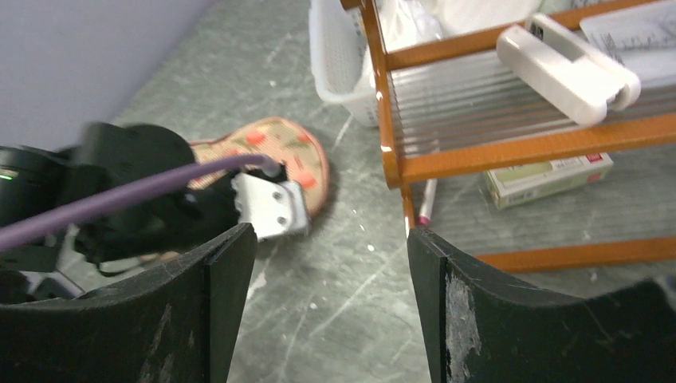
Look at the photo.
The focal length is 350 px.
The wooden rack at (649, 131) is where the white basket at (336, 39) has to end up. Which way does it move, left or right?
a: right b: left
a: right
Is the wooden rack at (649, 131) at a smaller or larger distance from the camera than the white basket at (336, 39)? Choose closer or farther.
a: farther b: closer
b: closer
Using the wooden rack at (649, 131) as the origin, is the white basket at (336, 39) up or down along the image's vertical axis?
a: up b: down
a: up
